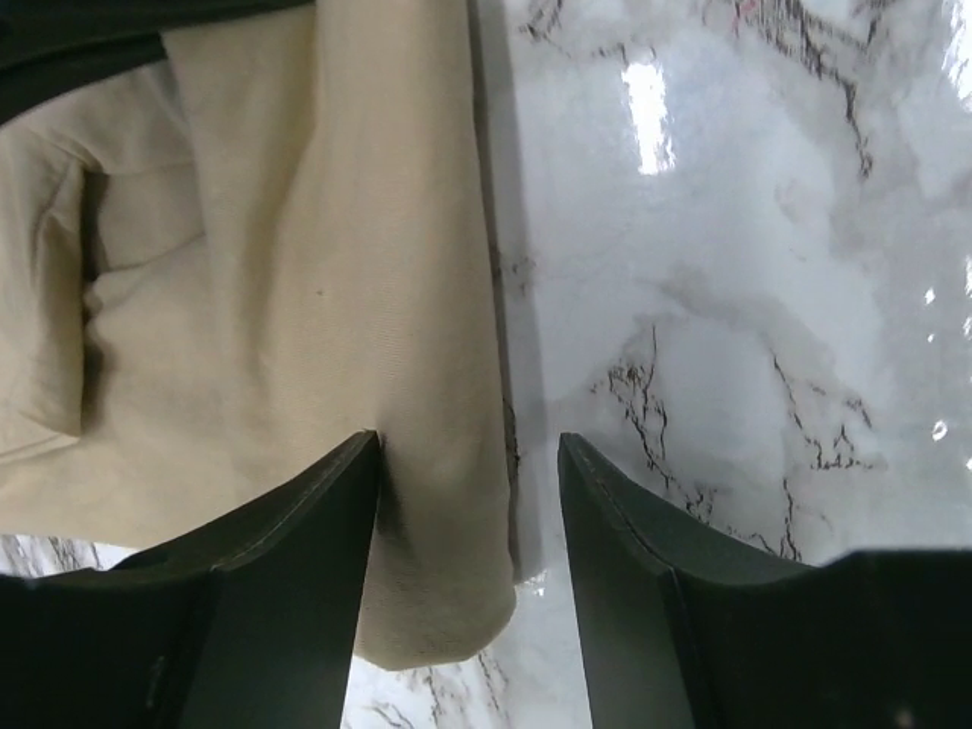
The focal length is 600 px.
Input: Work out how far the gripper fingertips are from the tan cloth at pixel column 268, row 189.
Output: approx. 8.6 cm
